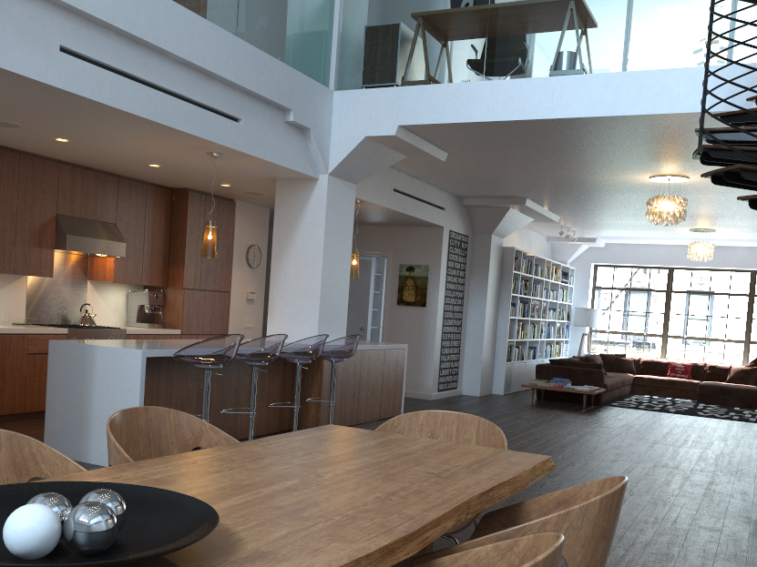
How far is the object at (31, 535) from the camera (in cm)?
147.4
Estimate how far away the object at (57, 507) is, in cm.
157.6
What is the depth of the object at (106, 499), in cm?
161.2
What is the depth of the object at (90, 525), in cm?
151.1
